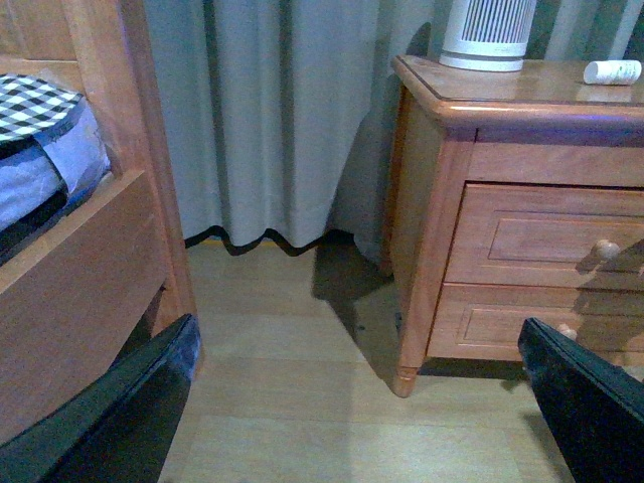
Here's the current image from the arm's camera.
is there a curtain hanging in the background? yes, a grey-blue curtain hangs at the back.
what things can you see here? a wooden cabinet with drawers, a curtain, part of a bed with bedding, a white ribbed object, a small white cylinder, the floor, two dark gripper fingers
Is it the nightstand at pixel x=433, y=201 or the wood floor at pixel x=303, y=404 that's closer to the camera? the nightstand
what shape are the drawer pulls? round
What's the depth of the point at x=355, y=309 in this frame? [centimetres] 86.5 cm
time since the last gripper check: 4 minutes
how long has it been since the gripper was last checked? it's been 4 minutes since the last gripper check.
